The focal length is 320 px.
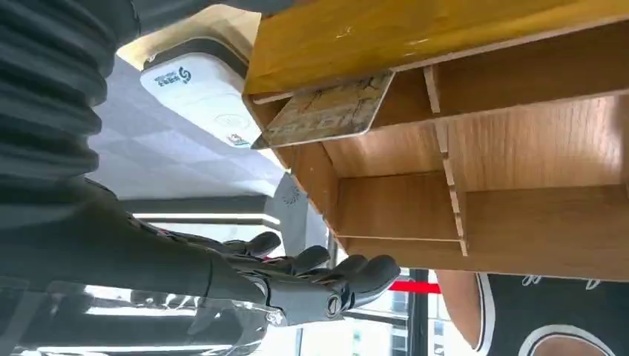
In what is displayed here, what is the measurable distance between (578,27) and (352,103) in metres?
0.08

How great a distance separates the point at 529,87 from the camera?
13.8cm

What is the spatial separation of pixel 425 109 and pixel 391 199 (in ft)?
0.35

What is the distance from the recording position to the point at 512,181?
23.3 centimetres

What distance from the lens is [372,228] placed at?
252 mm

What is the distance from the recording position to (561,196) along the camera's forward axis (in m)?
0.22

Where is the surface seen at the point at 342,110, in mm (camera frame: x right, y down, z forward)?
(11, -29, 133)

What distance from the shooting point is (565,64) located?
135 millimetres

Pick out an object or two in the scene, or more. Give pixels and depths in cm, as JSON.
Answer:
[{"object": "card", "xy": [326, 110], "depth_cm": 13.9}]

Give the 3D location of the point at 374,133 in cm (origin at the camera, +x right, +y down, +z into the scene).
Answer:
(4.3, -3.5, 23.6)

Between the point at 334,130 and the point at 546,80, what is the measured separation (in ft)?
0.31

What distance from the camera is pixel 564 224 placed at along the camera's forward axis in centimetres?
21.4

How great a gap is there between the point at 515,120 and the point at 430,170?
6.7cm

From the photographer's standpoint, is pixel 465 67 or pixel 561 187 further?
pixel 561 187

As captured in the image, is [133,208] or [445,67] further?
[133,208]

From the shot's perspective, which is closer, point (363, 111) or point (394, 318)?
point (363, 111)

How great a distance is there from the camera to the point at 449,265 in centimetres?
23.8

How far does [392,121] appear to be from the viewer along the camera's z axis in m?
0.17
